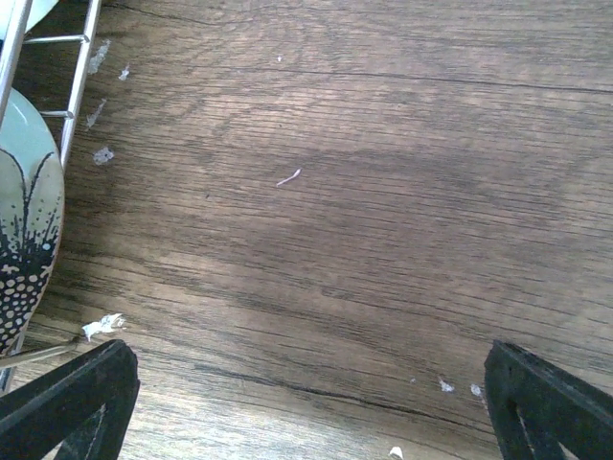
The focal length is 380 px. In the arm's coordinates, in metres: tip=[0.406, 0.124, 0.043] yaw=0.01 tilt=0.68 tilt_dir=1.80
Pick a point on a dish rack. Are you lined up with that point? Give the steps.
Dish rack: at (15, 38)
Going straight down, the gripper lands at: (324, 354)
Offset right in the picture: about -0.077 m
Offset up in the picture: about 0.085 m
Picture right, in the arm's axes = (cos(yaw), sin(yaw)) = (cos(0.01), sin(0.01)) = (1.000, 0.010)
Picture up, in the arm's axes = (-sin(yaw), cos(yaw)) = (-0.010, 1.000)
Move = offset right * picture right + offset up * picture up = -0.077 * (1.000, 0.010) + 0.085 * (-0.010, 1.000) = (-0.078, 0.084) m
Target = tip + move = (0.406, 0.124) + (-0.078, 0.084) = (0.328, 0.208) m
Length of the move = sqrt((-0.078)^2 + 0.084^2) = 0.115 m
Lined up (within 0.02 m)? 0.115 >= 0.02, so no
